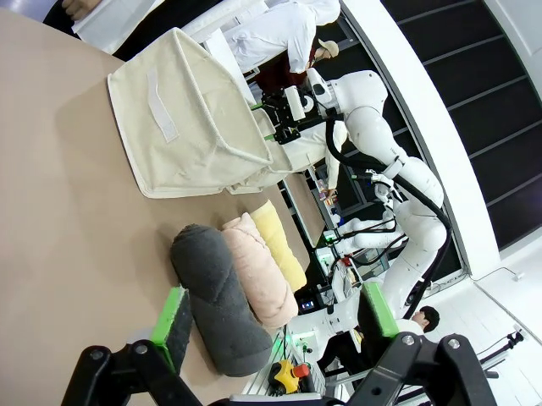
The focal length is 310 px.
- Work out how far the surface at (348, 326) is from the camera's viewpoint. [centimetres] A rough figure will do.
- 100 centimetres.
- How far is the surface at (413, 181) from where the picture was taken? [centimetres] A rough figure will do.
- 71 centimetres.
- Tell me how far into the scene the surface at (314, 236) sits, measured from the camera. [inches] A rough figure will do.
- 89 inches.
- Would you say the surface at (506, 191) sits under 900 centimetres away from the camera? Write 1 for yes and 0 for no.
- 1
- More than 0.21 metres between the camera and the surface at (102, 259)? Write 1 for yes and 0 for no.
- 1
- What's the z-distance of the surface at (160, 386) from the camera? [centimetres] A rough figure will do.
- 7 centimetres.
